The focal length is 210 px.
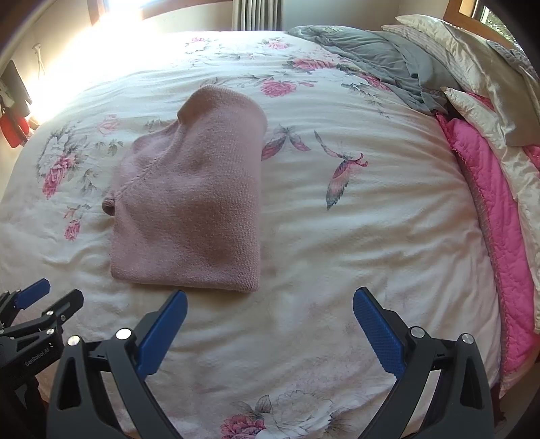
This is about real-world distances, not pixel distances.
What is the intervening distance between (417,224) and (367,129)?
0.198 meters

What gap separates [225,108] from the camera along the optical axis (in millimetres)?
235

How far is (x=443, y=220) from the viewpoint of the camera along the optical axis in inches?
11.63

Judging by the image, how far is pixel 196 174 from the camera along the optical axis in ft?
0.767

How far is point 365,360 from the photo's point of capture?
214mm

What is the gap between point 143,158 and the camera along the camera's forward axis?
261 mm

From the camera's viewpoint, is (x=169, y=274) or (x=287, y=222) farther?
(x=287, y=222)

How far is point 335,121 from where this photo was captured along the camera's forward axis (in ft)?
1.088

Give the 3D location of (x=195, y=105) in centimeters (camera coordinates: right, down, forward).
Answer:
(-10.9, -18.2, 24.9)

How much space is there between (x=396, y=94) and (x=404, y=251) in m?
0.451

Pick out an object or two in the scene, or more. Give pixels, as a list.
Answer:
- bright pink quilt (500,216)

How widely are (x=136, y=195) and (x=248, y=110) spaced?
0.628 ft

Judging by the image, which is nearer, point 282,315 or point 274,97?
point 282,315

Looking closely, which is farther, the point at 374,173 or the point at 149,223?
the point at 374,173

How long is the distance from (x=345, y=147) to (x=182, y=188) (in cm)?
26.6

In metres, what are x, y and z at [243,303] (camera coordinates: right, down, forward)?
(-0.031, 0.089, 0.237)

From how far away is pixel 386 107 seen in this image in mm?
355

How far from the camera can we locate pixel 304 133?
0.323 meters
